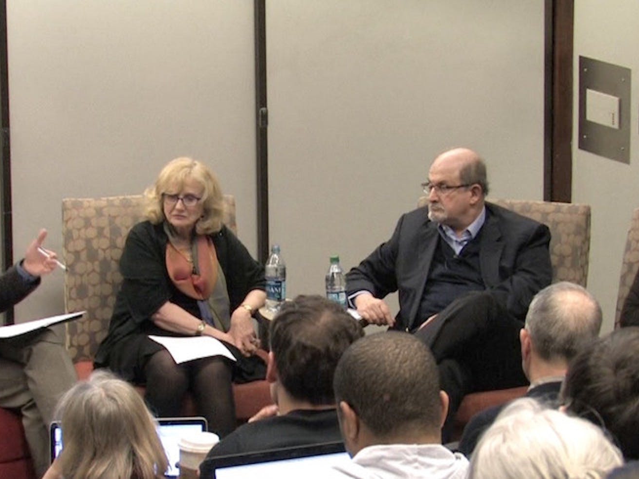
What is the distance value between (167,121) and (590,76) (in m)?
2.21

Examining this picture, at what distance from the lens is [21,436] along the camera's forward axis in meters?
9.09

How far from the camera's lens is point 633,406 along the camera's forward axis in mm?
4805

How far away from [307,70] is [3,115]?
1570 millimetres

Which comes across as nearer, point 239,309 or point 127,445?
point 127,445

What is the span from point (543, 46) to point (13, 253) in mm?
2871

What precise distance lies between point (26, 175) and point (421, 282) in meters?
1.86

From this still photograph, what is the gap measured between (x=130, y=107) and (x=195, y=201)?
1508mm

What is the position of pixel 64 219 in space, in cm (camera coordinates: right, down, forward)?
(-95, -8, 1002)

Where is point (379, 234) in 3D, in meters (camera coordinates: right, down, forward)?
(0.27, -0.02, 12.17)

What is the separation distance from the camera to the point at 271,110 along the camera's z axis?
11710 millimetres

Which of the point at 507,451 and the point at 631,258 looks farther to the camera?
the point at 631,258

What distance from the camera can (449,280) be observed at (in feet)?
32.8

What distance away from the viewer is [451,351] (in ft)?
29.1

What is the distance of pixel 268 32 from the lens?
457 inches

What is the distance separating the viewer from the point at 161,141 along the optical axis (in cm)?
1136

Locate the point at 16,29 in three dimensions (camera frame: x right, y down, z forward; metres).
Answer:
(-1.20, -0.84, 10.73)

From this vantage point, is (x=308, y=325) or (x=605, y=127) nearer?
(x=308, y=325)

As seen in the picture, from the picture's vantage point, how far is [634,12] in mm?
12134

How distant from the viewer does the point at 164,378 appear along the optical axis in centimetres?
922

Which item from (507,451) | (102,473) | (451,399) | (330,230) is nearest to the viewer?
(507,451)

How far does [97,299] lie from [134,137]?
4.47 feet

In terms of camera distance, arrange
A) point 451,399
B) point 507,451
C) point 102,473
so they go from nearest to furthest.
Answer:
point 507,451, point 102,473, point 451,399
